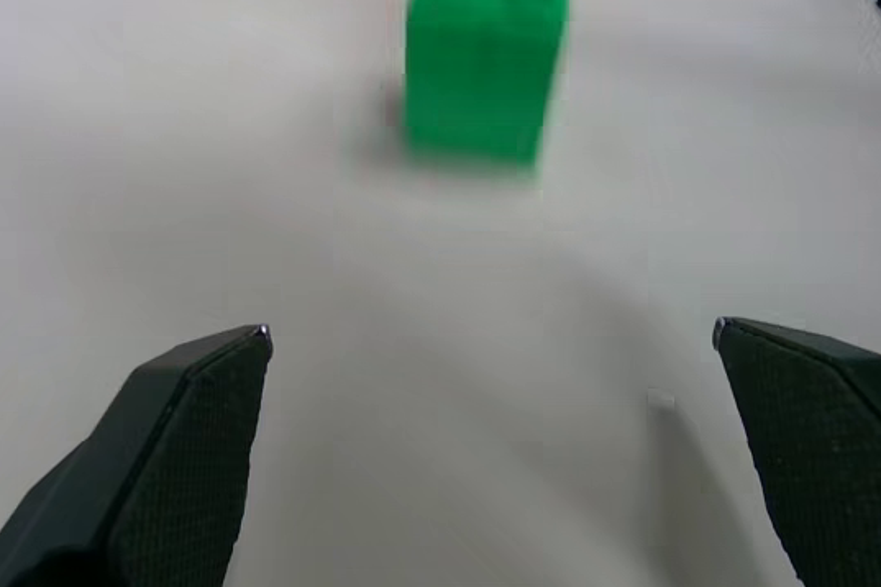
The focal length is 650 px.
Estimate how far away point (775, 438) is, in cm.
8.5
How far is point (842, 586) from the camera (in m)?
0.070
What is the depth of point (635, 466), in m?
0.111
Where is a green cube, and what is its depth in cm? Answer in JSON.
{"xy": [488, 2], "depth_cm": 13.4}
